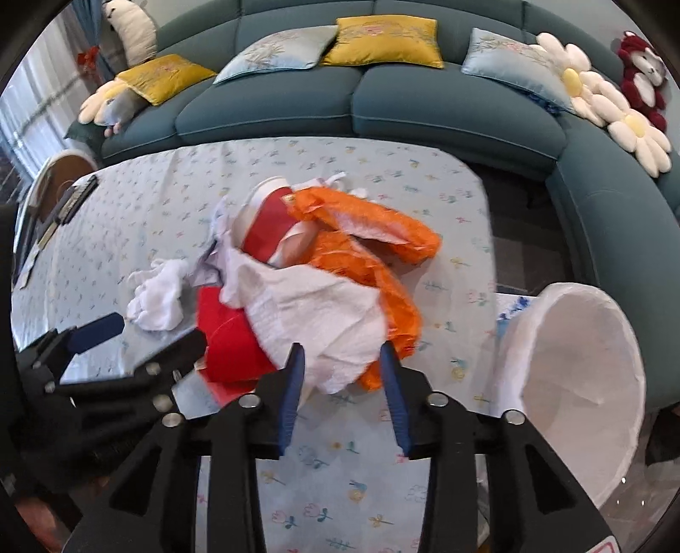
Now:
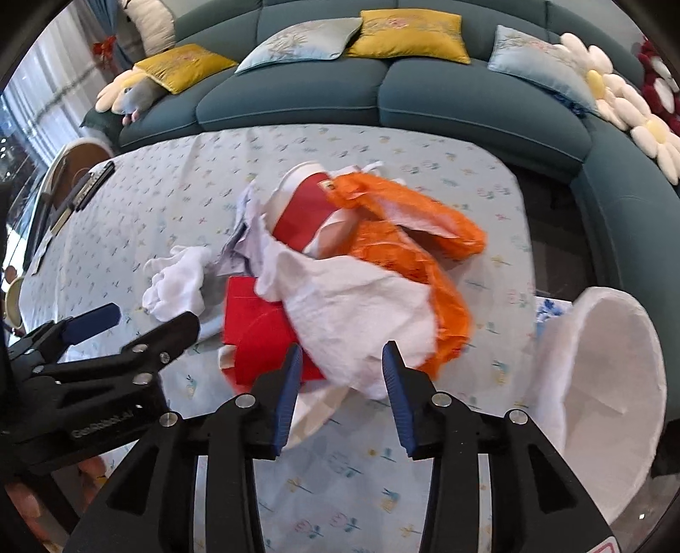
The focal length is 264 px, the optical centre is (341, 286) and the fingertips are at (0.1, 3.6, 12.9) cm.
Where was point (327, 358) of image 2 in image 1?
[281, 356]
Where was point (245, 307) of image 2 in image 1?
[213, 314]
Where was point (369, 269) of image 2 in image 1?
[322, 276]
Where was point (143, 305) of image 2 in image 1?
[128, 315]
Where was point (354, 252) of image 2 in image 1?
[313, 260]
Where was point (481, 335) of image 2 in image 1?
[438, 334]
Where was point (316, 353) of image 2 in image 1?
[272, 352]
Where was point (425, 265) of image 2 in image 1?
[375, 270]
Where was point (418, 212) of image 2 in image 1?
[370, 221]
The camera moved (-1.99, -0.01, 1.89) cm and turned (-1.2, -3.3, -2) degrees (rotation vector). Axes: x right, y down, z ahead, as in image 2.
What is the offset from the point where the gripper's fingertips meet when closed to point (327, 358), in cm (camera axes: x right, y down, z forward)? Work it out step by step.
In image 1: (281, 356)
Lens distortion: too large to triangulate
Depth ≈ 12.9 cm
Right of the camera = (x - centre x) * depth / focal length = (327 - 341) * 12.9 / 264 = -0.7 cm
Down from the camera = (y - centre y) * depth / focal length = (358 - 286) * 12.9 / 264 = 3.5 cm
Offset = (right, down, depth) - fingertips = (-0.7, 3.5, 12.9) - (0.1, 3.6, 12.9) = (-0.8, -0.1, 0.0) cm
Between the fingers? yes
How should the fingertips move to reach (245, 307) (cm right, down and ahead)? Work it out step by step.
In image 1: (213, 314)
Lens distortion: too large to triangulate
Depth ≈ 14.8 cm
Right of the camera ≈ -5.7 cm
Down from the camera ≈ 1.2 cm
Offset = (right, down, depth) - fingertips = (-5.7, 1.2, 14.8) - (0.1, 3.6, 12.9) = (-5.8, -2.4, 1.9) cm
Between the fingers? no
